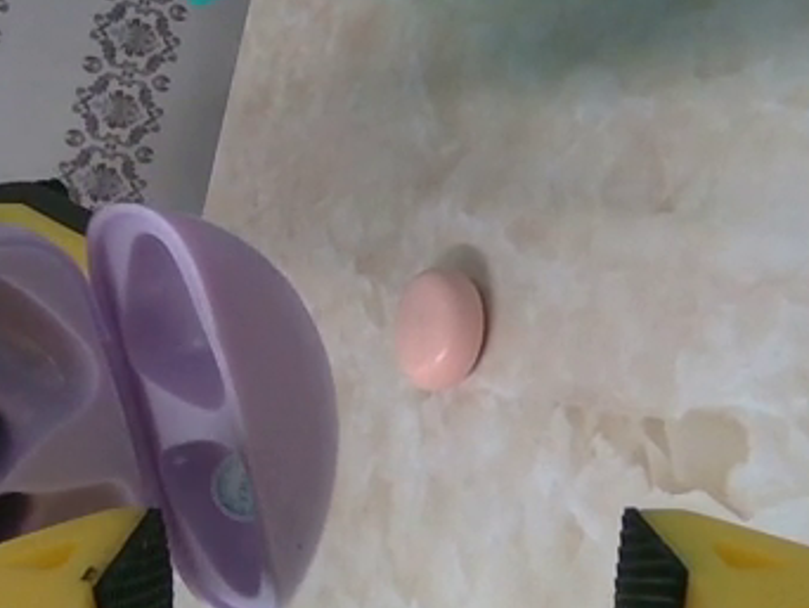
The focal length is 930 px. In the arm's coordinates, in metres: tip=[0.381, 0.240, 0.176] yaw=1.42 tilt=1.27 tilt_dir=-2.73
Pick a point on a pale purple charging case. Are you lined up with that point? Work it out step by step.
Pale purple charging case: at (46, 396)
Going straight down, the gripper lands: right of the picture
Error right in the picture ~ -0.017 m
Error up in the picture ~ 0.017 m
Picture right, in the arm's axes = (cos(yaw), sin(yaw)) = (cos(1.42), sin(1.42)) = (0.150, 0.989)
Picture up, in the arm's axes = (-sin(yaw), cos(yaw)) = (-0.989, 0.150)
Move = error right * picture right + error up * picture up = -0.017 * (0.150, 0.989) + 0.017 * (-0.989, 0.150) = (-0.019, -0.014) m
Goal = tip + move = (0.381, 0.240) + (-0.019, -0.014) = (0.362, 0.226) m
Length of the move = sqrt((-0.019)**2 + (-0.014)**2) = 0.024 m
Lined up (within 0.02 m)? 0.024 >= 0.02, so no
